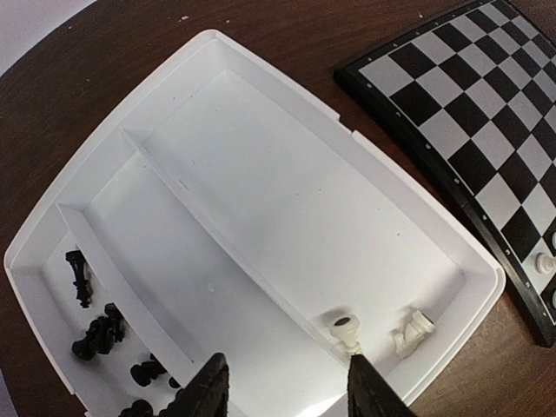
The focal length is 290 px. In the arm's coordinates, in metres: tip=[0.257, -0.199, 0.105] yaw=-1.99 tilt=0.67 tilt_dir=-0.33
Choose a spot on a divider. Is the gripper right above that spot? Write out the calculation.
Divider: pixel (178, 190)
Spot straight below the gripper: (298, 332)
Offset right in the image ≈ -0.086 m
Offset up in the image ≈ 0.096 m
Image right, in the arm's axes = (cos(yaw), sin(yaw)) = (cos(-1.99), sin(-1.99)) = (-0.407, -0.913)
Image up, in the arm's axes = (-sin(yaw), cos(yaw)) = (0.913, -0.407)
Move = offset right · image right + offset up · image up = -0.086 · (-0.407, -0.913) + 0.096 · (0.913, -0.407) = (0.123, 0.039) m
Target = tip + move = (0.257, -0.199) + (0.123, 0.039) = (0.380, -0.160) m
Length of the move = √(0.123² + 0.039²) = 0.129 m
Lined up (within 0.02 m)? 0.129 ≥ 0.02, so no
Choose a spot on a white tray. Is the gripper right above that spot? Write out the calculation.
White tray: pixel (238, 221)
Spot straight below the gripper: (298, 332)
Offset right in the image ≈ -0.041 m
Offset up in the image ≈ 0.075 m
Image right, in the arm's axes = (cos(yaw), sin(yaw)) = (cos(-1.99), sin(-1.99)) = (-0.407, -0.913)
Image up, in the arm's axes = (-sin(yaw), cos(yaw)) = (0.913, -0.407)
Move = offset right · image right + offset up · image up = -0.041 · (-0.407, -0.913) + 0.075 · (0.913, -0.407) = (0.085, 0.007) m
Target = tip + move = (0.257, -0.199) + (0.085, 0.007) = (0.342, -0.192) m
Length of the move = √(0.085² + 0.007²) = 0.085 m
Lined up (within 0.02 m)? 0.085 ≥ 0.02, so no
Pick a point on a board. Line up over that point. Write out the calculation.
Board: pixel (460, 89)
Spot straight below the gripper: (298, 332)
Offset right in the image ≈ 0.137 m
Offset up in the image ≈ 0.178 m
Image right, in the arm's axes = (cos(yaw), sin(yaw)) = (cos(-1.99), sin(-1.99)) = (-0.407, -0.913)
Image up, in the arm's axes = (-sin(yaw), cos(yaw)) = (0.913, -0.407)
Move = offset right · image right + offset up · image up = 0.137 · (-0.407, -0.913) + 0.178 · (0.913, -0.407) = (0.107, -0.198) m
Target = tip + move = (0.257, -0.199) + (0.107, -0.198) = (0.364, -0.397) m
Length of the move = √(0.107² + (-0.198)²) = 0.225 m
Already lined up (within 0.02 m)? 0.225 ≥ 0.02, so no
